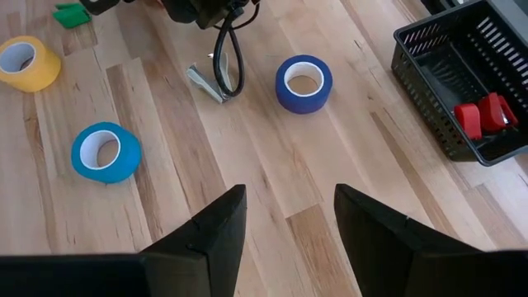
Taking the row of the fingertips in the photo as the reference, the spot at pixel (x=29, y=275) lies below it.
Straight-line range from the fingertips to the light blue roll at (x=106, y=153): 11 inches.
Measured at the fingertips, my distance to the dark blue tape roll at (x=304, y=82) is 9 inches.
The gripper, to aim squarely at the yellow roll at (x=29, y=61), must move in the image up.
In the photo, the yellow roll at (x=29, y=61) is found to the left of the gripper.
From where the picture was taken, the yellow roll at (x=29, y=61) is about 13 inches away.
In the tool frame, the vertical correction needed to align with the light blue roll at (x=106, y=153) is 2 inches down.
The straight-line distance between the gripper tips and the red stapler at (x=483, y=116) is 11 inches.
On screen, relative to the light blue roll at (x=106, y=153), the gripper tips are lower.
